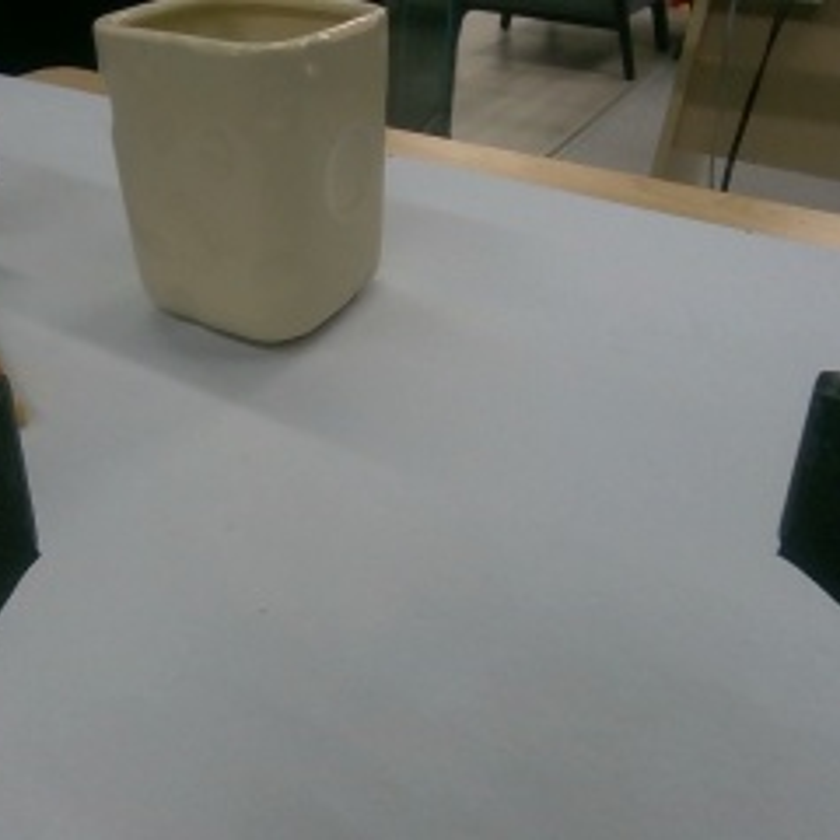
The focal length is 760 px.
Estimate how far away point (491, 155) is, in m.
0.517
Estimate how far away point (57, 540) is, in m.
0.218
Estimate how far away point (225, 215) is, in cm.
25.8
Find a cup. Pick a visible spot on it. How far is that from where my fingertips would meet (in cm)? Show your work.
Where the fingertips would meet: pixel (412, 463), depth ≈ 11.2 cm
Cup: pixel (243, 78), depth ≈ 22.7 cm
Ahead = object depth − fingertip depth = 22.7 − 11.2 = 11.5 cm
Right of the fingertips ≈ -4.1 cm
Down from the fingertips ≈ -10.8 cm
Total distance = √(ahead² + right² + down²) = √(11.5² + (-4.1)² + (-10.8)²) = 16.3 cm
